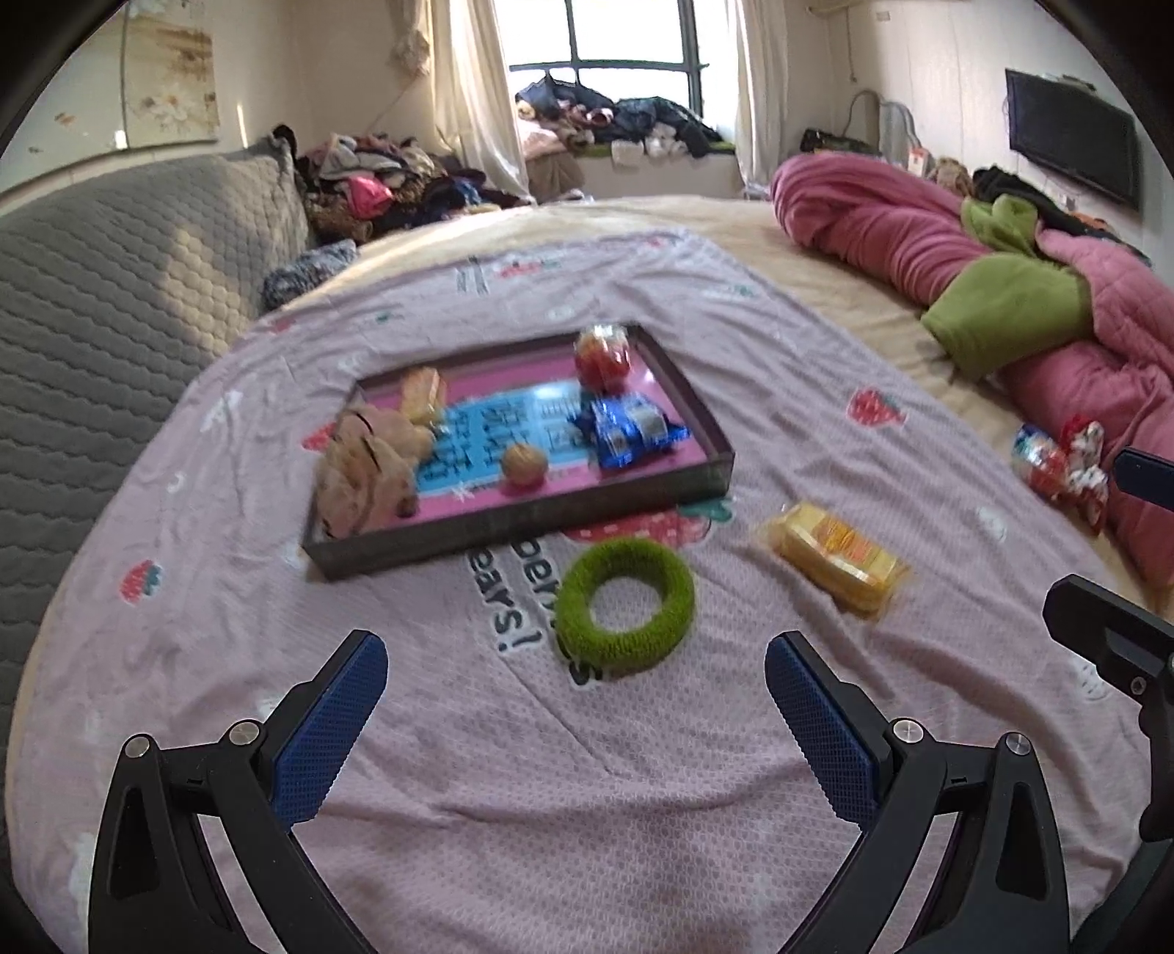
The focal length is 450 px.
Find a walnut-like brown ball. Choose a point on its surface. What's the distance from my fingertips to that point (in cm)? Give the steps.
Where the fingertips would meet: pixel (579, 620), depth ≈ 13.1 cm
Walnut-like brown ball: pixel (523, 464), depth ≈ 31.0 cm
Forward = object depth − fingertip depth = 31.0 − 13.1 = 17.9 cm
Right of the fingertips ≈ -3.9 cm
Down from the fingertips ≈ -6.1 cm
Total distance = √(forward² + right² + down²) = √(17.9² + (-3.9)² + (-6.1)²) = 19.3 cm
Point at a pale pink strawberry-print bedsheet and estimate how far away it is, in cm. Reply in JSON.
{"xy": [456, 807], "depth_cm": 17.0}
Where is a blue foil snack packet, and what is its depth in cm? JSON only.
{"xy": [628, 434], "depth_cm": 32.0}
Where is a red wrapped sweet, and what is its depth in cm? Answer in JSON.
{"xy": [602, 357], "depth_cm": 36.7}
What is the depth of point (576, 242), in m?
0.812
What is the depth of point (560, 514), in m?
0.290
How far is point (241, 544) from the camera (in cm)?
30.5
